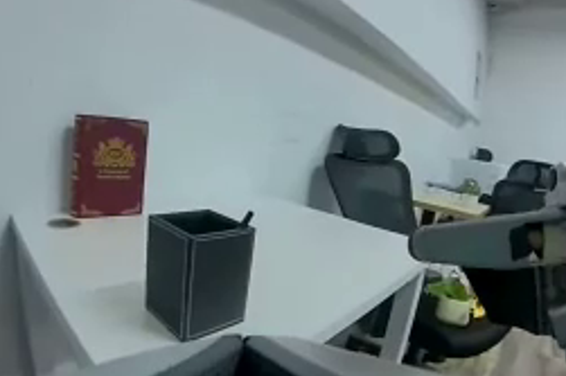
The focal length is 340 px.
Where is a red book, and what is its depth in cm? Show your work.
Pixel: (111, 147)
Opposite edges: (72, 166), (144, 168)
Size in pixels = sqrt((144 - 72)^2 + (168 - 166)^2) = 72 px
Real size ≈ 15.7 cm
Distance = focal length * real size / size in pixels = 340 * 15.7 / 72 = 74.1 cm
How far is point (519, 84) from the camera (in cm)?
346.7
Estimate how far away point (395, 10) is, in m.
1.459
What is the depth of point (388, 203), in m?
1.461
